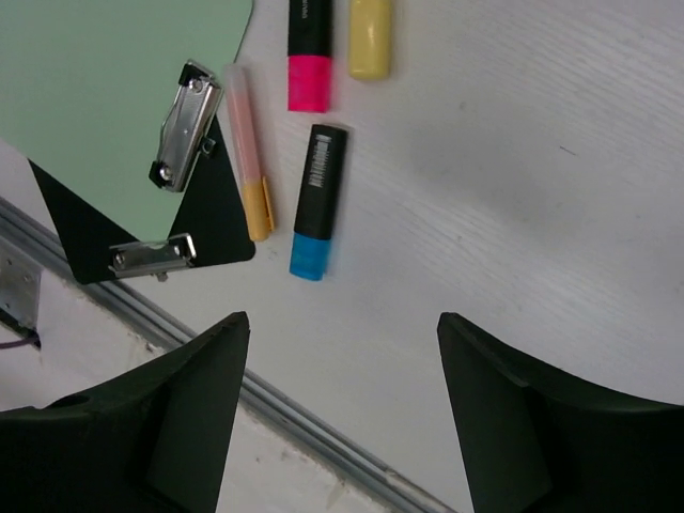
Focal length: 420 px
<question>Drag the clipboard located at <110, 118> horizontally toward the nearest side edge of the frame. Which of its sides is at the front, left or right?
A) left B) right</question>
<answer>A)</answer>
<question>If a hand at the photo's centre retreats from the clipboard located at <110, 118>, does it go left or right?
A) left B) right</question>
<answer>B)</answer>
